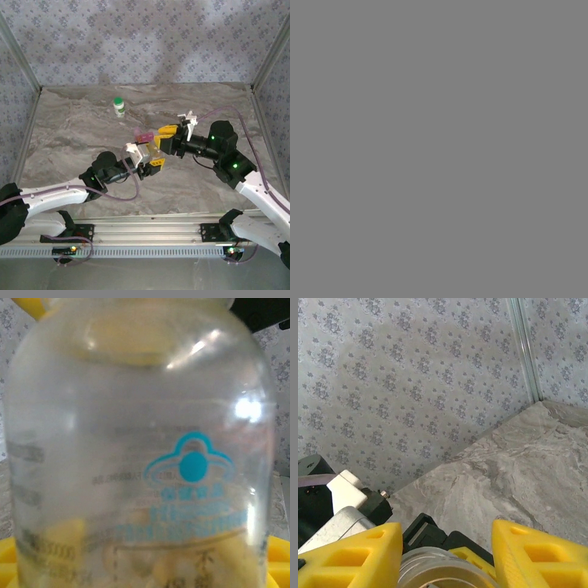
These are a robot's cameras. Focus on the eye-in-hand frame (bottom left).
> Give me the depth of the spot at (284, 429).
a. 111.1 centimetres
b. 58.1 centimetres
b
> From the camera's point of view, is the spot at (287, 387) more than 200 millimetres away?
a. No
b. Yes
b
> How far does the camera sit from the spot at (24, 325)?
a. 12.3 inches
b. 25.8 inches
b
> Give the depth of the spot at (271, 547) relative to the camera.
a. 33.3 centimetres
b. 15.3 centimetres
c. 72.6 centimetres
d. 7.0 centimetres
d
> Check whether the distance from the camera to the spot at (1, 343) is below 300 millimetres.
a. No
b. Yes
a
